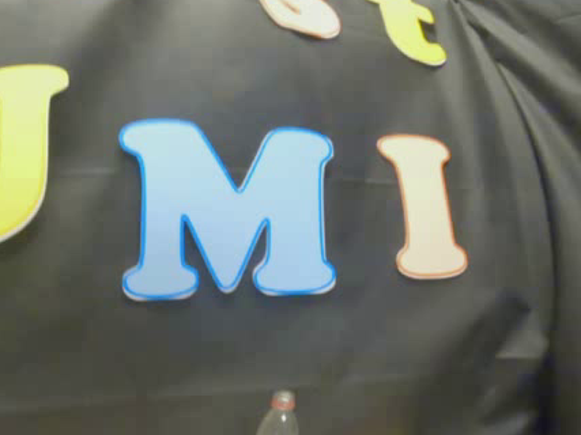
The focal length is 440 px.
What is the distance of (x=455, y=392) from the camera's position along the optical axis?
865mm

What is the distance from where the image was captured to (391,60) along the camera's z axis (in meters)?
0.976

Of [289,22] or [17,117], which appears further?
[289,22]

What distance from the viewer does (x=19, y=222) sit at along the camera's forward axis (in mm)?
521

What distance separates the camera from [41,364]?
51.0cm

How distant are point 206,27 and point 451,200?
2.034ft

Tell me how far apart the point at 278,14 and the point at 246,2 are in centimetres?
7.1

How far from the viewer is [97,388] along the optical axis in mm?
544

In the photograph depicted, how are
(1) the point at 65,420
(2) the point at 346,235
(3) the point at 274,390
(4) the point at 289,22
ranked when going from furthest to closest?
(4) the point at 289,22, (2) the point at 346,235, (3) the point at 274,390, (1) the point at 65,420

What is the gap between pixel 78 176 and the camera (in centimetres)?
57.1

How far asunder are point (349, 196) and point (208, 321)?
352 millimetres

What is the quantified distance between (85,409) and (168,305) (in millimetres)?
227

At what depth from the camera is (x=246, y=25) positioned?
0.812m

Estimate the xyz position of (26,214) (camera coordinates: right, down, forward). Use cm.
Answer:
(-36.2, -1.7, 52.8)

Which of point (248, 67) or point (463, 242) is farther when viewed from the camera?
point (463, 242)

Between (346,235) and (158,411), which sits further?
(346,235)

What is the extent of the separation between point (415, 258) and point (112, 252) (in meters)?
0.565

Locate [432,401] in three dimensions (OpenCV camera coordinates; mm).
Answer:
(340, 401, 831)

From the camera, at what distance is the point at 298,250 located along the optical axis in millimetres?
708

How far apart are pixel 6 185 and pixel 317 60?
65.7cm

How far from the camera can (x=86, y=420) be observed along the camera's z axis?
534 millimetres

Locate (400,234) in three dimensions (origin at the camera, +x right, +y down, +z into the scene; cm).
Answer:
(21.5, 2.7, 82.2)

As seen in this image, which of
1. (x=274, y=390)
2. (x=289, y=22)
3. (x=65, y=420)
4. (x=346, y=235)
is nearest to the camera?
(x=65, y=420)
